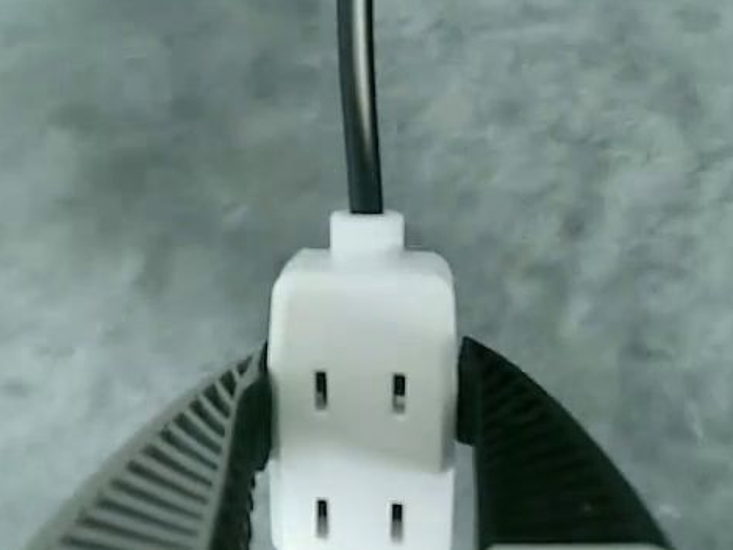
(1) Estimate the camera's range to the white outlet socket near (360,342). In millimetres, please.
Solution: 113 mm.
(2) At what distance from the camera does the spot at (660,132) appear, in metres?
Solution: 0.133 m.
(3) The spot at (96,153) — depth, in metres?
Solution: 0.147 m.
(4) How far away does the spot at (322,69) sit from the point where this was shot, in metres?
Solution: 0.136 m.
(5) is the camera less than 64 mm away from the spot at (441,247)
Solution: No.
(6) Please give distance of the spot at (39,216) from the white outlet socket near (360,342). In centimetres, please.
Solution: 8.4 cm.
